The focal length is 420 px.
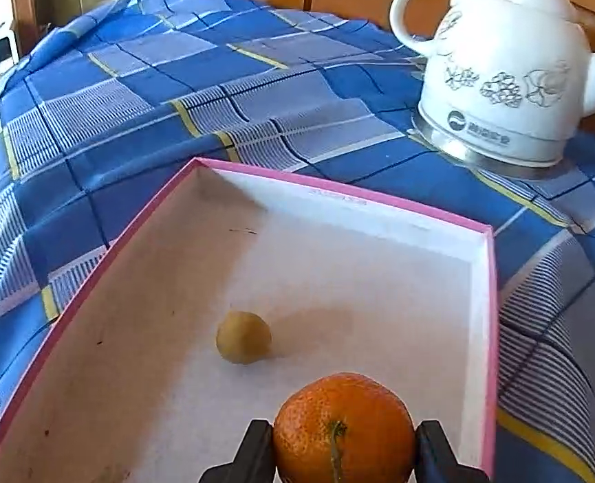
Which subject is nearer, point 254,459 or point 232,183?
point 254,459

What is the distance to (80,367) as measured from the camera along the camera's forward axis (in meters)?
0.18

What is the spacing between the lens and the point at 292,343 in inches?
7.79

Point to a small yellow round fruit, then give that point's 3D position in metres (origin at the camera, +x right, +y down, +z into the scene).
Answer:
(243, 337), at (-0.023, 0.041, 0.178)

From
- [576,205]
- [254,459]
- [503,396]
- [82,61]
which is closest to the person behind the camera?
[254,459]

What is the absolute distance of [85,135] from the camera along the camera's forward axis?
357mm

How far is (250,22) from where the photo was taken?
648 millimetres

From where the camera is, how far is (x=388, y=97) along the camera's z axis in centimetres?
42.3

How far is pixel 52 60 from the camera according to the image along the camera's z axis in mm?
579

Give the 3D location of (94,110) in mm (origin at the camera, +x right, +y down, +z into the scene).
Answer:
(-218, -148, 405)

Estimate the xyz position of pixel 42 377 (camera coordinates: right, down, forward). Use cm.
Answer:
(-11.5, 5.4, 15.7)

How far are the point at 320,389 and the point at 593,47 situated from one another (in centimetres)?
49.7

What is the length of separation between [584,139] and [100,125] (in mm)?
525

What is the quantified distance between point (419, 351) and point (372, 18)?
626mm

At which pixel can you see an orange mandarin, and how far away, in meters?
(344,444), 0.094 meters

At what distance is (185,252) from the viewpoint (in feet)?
0.79

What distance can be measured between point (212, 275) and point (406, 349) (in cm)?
11.0

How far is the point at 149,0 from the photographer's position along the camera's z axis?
2.303 feet

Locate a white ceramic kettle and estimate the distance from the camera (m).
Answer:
(505,66), 0.282 m

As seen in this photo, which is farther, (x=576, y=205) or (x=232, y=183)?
(x=576, y=205)
